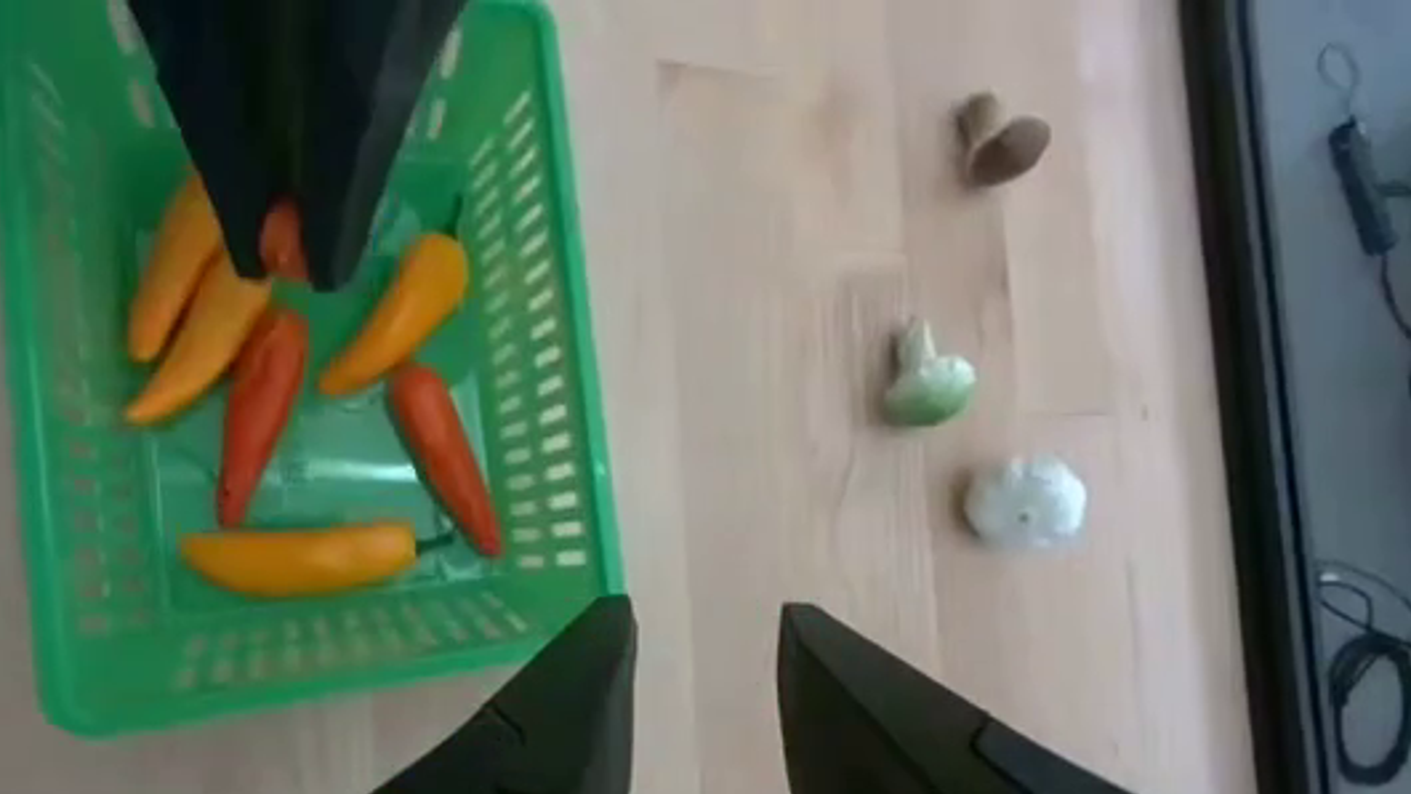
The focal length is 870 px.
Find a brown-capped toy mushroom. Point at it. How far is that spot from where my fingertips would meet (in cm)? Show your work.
Where the fingertips would meet: at (718, 633), depth ≈ 10.9 cm
Brown-capped toy mushroom: at (1005, 137), depth ≈ 30.0 cm
Forward = object depth - fingertip depth = 30.0 - 10.9 = 19.1 cm
Right of the fingertips ≈ 11.9 cm
Down from the fingertips ≈ -14.0 cm
Straight-line distance = √(forward² + right² + down²) = √(19.1² + 11.9² + (-14.0)²) = 26.5 cm
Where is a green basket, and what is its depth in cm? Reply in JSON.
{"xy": [163, 651], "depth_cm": 18.8}
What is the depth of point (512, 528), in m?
0.233
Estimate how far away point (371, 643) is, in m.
0.191
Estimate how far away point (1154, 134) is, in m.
0.363
